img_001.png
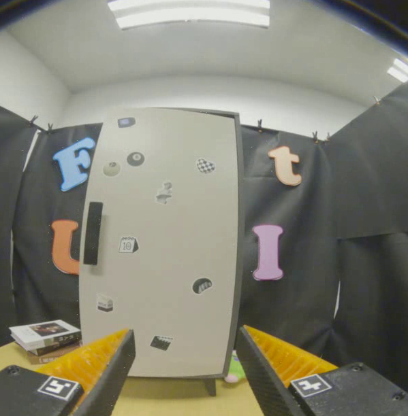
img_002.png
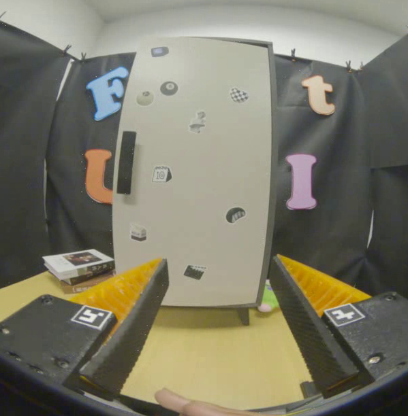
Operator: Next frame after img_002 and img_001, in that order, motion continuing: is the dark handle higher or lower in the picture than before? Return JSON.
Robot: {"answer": "lower"}
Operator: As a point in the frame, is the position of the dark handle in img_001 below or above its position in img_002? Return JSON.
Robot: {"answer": "below"}
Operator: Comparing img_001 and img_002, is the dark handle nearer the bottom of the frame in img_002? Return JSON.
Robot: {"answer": "no"}
